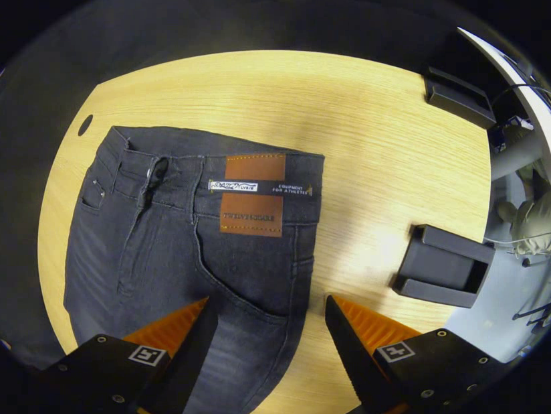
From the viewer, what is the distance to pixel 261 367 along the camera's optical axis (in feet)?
0.404

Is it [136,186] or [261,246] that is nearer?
[261,246]

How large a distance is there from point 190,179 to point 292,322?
14.4 centimetres

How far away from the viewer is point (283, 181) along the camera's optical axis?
5.15 inches

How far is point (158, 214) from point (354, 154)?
0.558ft

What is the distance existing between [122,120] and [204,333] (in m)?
0.323

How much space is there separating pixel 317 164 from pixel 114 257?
0.743ft

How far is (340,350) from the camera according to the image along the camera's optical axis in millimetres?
94

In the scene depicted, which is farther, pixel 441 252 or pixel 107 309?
pixel 107 309

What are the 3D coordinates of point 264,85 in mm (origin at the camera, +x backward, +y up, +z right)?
(-179, 137, -9)

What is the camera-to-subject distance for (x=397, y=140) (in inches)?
5.51

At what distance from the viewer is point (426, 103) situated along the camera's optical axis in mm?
138

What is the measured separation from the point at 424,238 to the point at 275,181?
0.104 m

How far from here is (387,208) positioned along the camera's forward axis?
0.134 metres

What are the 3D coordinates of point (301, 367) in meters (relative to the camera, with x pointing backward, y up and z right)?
(-0.124, -0.146, 0.024)

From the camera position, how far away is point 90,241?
0.194 m

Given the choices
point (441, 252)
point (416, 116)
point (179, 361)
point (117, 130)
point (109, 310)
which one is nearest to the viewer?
point (179, 361)

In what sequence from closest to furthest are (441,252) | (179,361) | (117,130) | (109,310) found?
(179,361) → (441,252) → (109,310) → (117,130)

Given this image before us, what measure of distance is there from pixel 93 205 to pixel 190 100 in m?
0.197

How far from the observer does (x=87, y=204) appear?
0.210 metres

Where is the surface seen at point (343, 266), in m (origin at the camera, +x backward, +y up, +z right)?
(-0.134, -0.045, 0.047)

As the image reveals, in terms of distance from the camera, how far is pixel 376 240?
0.434 ft
